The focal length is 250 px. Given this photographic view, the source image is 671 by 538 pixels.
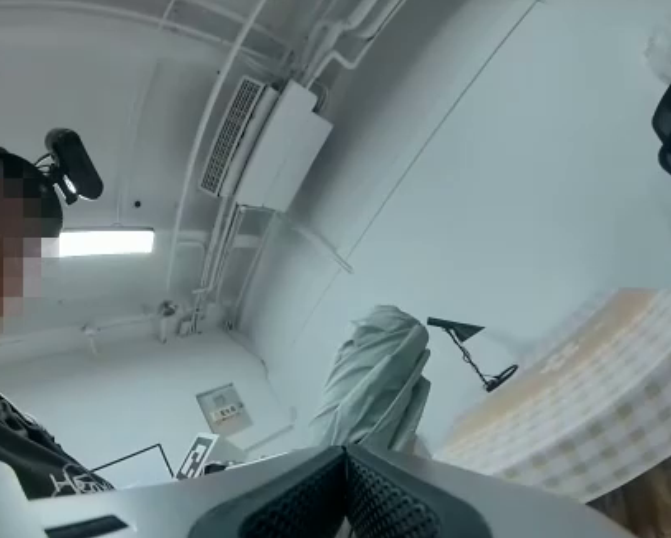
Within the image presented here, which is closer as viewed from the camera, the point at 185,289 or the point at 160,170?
the point at 160,170

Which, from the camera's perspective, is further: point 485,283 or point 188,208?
point 188,208

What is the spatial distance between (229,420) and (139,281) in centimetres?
170.0

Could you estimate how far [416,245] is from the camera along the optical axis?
169.7 cm

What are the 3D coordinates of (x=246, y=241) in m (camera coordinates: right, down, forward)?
(-0.945, -0.307, 2.637)

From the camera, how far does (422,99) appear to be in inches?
65.72

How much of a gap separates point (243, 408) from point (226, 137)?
8.345 feet

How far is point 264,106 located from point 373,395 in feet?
6.526

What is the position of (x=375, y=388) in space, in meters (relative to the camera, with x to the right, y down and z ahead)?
(0.028, 0.083, 0.160)

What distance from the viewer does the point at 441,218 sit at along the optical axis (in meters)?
1.587

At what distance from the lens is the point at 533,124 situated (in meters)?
1.202

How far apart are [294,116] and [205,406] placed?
275.4 cm

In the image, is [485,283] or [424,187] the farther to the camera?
[424,187]

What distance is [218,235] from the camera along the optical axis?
2324 mm

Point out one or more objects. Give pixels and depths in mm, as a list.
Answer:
- umbrella (373,375): 165 mm

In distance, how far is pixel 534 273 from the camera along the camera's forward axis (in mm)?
1195

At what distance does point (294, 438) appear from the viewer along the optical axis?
2.328m

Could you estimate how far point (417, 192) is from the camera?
1698mm
